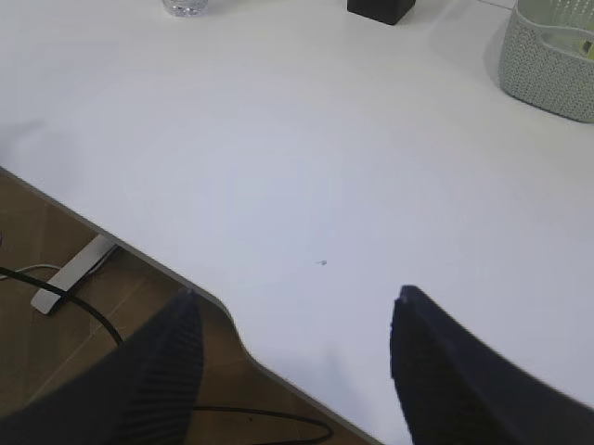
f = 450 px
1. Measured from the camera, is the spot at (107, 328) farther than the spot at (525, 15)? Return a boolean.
True
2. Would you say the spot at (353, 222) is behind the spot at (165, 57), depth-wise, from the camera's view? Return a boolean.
False
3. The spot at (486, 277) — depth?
Close to 371 millimeters.
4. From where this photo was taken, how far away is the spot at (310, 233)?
Depth: 398 millimeters.
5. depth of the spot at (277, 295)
Its depth is about 361 millimeters.
